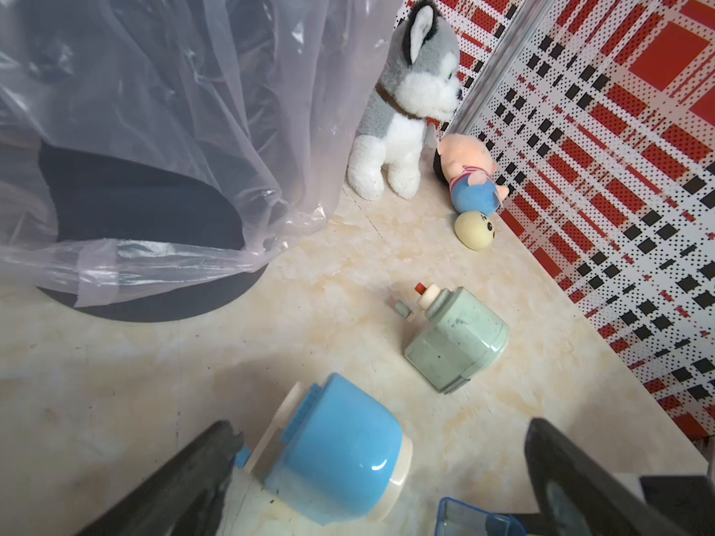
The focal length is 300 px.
### Okay, point (613, 92) versus point (292, 425): which one's closer to the camera? Answer in JSON.
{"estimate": "point (292, 425)"}

### Is point (334, 255) set back farther from the camera than point (338, 355)? Answer in JSON.
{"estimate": true}

### Estimate, in the real 3D scene, the distance from point (334, 255) to point (292, 425). (Unit: centimetres) Answer in JSON.
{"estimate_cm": 21.8}

### Estimate how far from the lens point (48, 323) is. (Unit: centimetres) Answer in JSON.
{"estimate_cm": 22.2}

### Checking: how far is point (48, 323) from point (613, 92), in centimetres? Answer in JSON.
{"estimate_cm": 80.7}

### the depth at point (582, 203), in centimetres? Answer in JSON.
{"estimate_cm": 57.0}

### What's the range from the camera to point (595, 104), in centimetres? Answer in JSON.
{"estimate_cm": 53.4}

### Checking: how far is point (595, 104) from point (338, 355), in centimetres? Answer in JSON.
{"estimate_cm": 64.2}

